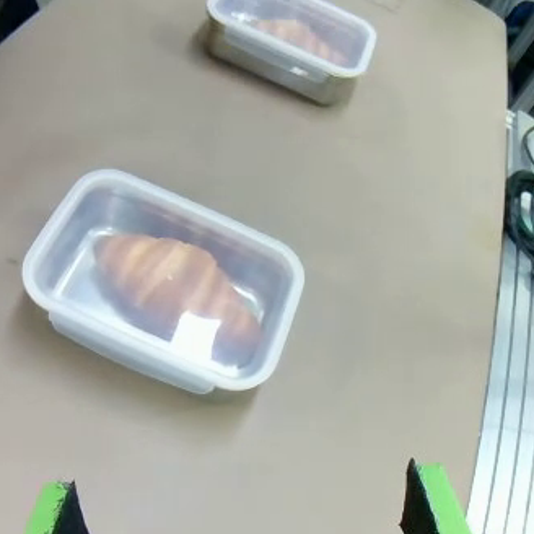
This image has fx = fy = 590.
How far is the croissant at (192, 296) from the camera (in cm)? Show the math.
Physical size ~ 14.2 cm
Edges: (95, 256), (259, 325)
Size in pixels = sqrt((259 - 95)**2 + (325 - 256)**2) = 178 px
Depth = focal length * physical size / size in pixels = 590 * 14.2 / 178 = 47.1 cm
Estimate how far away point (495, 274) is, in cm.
59.7
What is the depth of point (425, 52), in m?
0.78
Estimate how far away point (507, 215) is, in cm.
83.4
